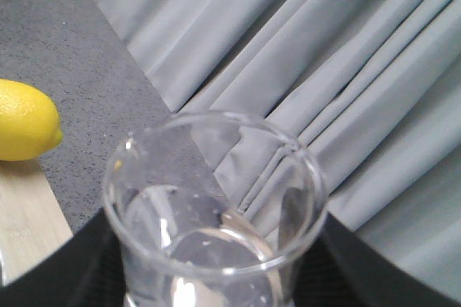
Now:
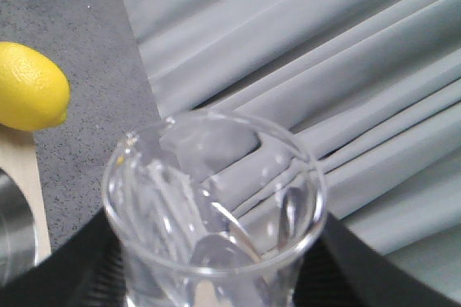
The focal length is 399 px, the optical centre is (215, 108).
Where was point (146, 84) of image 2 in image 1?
[145, 80]
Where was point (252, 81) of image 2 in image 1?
[246, 43]
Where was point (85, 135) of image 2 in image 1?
[95, 147]
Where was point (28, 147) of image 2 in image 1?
[36, 174]
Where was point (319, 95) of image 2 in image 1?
[314, 36]
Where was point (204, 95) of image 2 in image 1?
[203, 73]
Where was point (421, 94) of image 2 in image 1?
[416, 0]
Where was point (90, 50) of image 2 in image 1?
[77, 64]
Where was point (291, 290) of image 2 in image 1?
moved
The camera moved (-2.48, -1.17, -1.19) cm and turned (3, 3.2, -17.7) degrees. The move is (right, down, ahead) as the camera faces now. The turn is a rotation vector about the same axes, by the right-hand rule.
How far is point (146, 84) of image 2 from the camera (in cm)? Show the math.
Match in image 1: (145, 80)
Lens distortion: small
Without the rotation = (145, 80) rotated by (-3, -3.2, 17.7) degrees = (131, 77)
Parallax in x = 131 - 146 = -15 px
Pixels from centre = 131 - 215 = -84 px
Depth = (focal length * move right - pixels from centre * move ahead) / parallax = (399 * (-2.48) - (-84) * (-1.19)) / (-15) = (-989.52 - 99.96) / (-15) = -1089.48 / (-15) = 72.6 cm
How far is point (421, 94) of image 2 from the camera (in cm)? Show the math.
Match in image 1: (416, 0)
Lens distortion: small
Without the rotation = (416, 0) rotated by (-3, -3.2, 17.7) degrees = (407, 85)
Parallax in x = 407 - 421 = -14 px
Pixels from centre = 407 - 215 = 192 px
Depth = (focal length * move right - pixels from centre * move ahead) / parallax = (399 * (-2.48) - 192 * (-1.19)) / (-14) = (-989.52 - (-228.48)) / (-14) = -761.04 / (-14) = 54.4 cm
